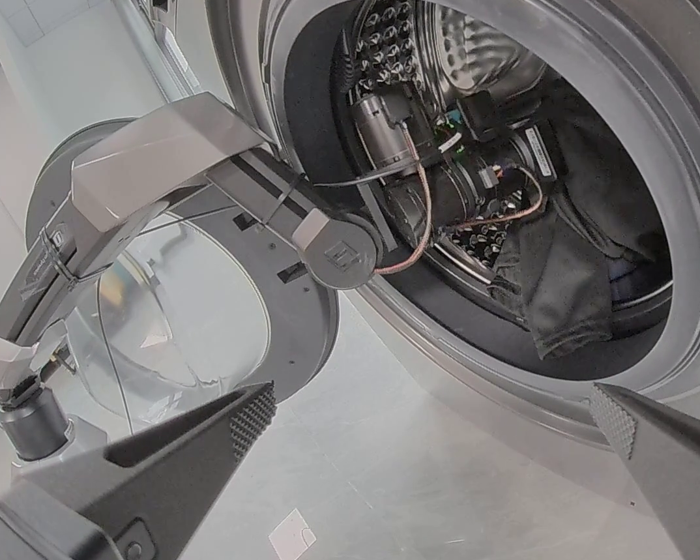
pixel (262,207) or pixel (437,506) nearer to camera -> pixel (262,207)
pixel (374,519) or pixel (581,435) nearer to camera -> pixel (581,435)
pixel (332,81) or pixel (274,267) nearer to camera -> pixel (332,81)
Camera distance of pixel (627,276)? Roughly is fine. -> ~228 mm
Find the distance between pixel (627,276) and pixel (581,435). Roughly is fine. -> ~147 mm
